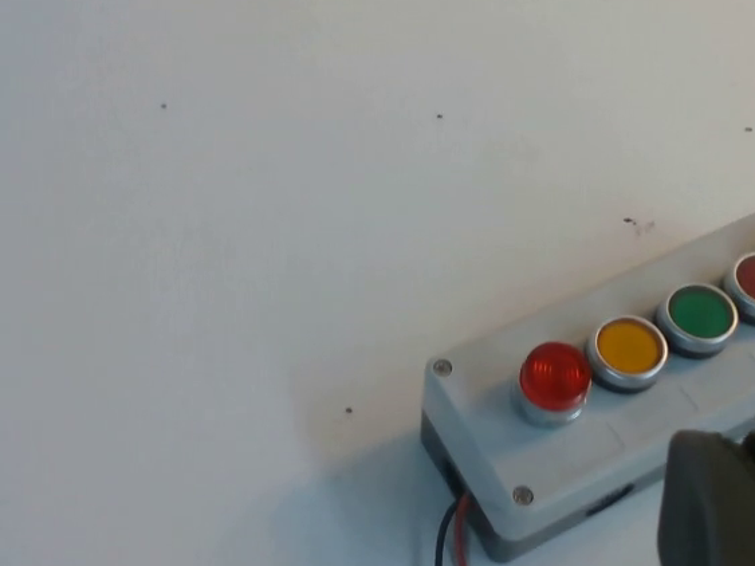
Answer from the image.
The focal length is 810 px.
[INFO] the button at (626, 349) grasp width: 2.8 cm.
